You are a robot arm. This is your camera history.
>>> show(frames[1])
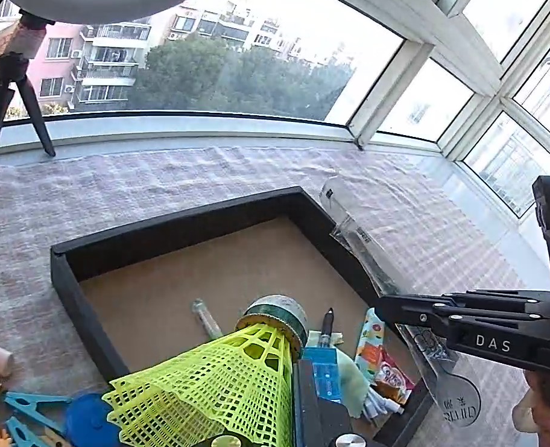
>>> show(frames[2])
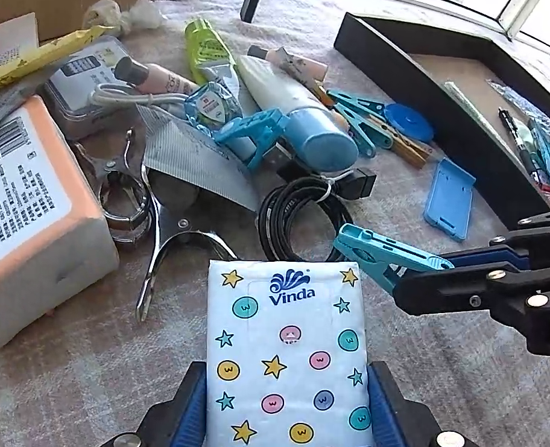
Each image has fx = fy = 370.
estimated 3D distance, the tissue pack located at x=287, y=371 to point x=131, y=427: 8.4 centimetres
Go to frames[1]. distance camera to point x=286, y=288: 43.0 centimetres
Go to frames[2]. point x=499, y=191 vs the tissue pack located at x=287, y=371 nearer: the tissue pack located at x=287, y=371
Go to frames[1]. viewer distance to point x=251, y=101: 68.0 centimetres
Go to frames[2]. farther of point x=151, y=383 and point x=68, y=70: point x=68, y=70
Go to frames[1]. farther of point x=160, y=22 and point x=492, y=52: point x=492, y=52
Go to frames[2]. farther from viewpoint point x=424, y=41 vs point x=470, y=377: point x=424, y=41
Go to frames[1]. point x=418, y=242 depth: 69.8 centimetres
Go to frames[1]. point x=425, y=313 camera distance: 21.5 centimetres
